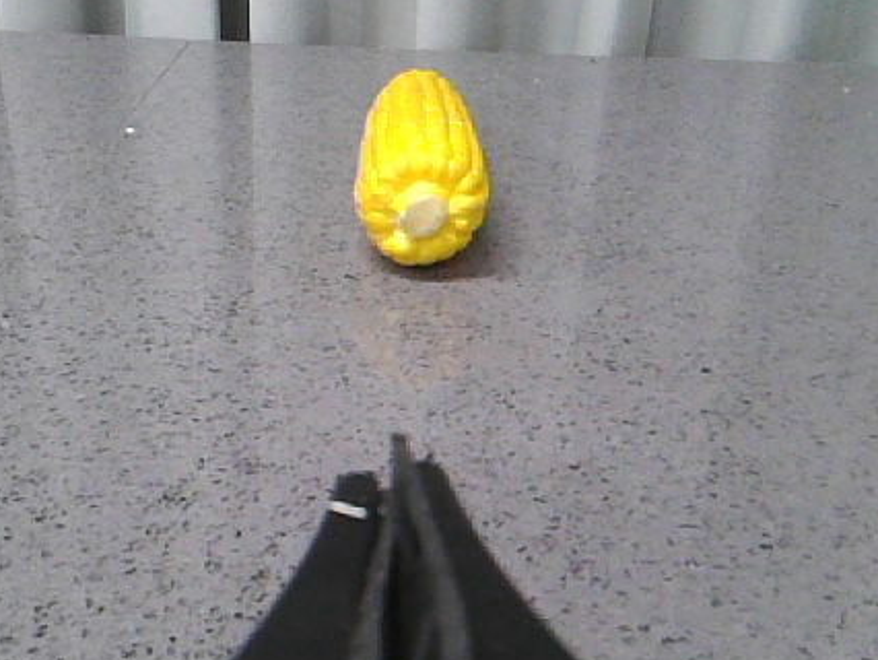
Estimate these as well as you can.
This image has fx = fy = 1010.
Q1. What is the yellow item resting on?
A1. A speckled gray surface

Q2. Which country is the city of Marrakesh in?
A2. Morocco

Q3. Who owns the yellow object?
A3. I can't tell from the photo who owns it.

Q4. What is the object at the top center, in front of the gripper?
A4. It is a yellow ear of corn, which looks like a toy.

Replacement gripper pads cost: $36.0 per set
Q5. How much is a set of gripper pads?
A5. A set of replacement gripper pads costs $36.0.

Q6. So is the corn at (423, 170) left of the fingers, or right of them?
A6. right

